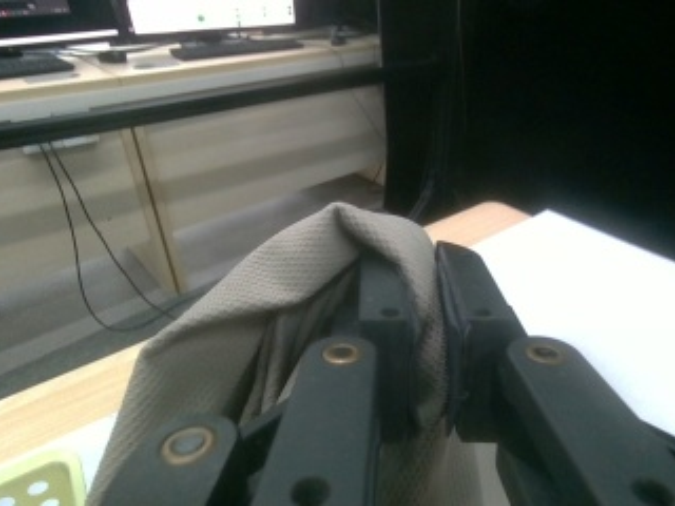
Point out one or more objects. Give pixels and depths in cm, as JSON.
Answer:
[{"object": "cloth", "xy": [243, 317], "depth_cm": 9.8}]

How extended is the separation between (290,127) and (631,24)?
105.4cm

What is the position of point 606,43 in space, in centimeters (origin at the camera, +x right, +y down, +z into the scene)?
(64.4, -50.4, 104.2)

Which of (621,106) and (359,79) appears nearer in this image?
(621,106)

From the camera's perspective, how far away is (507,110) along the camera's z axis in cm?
134.8

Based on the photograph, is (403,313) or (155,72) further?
(155,72)

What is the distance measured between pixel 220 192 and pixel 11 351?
2.496 feet

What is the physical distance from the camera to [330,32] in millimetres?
1813

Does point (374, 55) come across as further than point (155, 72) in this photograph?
Yes

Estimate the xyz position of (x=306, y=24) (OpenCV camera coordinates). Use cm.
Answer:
(-11.6, -89.1, 179.1)

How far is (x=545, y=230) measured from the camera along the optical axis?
1.987 ft

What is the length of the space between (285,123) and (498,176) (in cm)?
74.5

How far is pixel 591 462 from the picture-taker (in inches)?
1.87

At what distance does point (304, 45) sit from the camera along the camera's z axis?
5.306 ft

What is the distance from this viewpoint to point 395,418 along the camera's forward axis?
3.06 inches

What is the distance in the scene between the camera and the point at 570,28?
1.116m

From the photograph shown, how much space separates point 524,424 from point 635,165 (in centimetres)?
120.1

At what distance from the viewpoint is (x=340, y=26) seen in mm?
1883
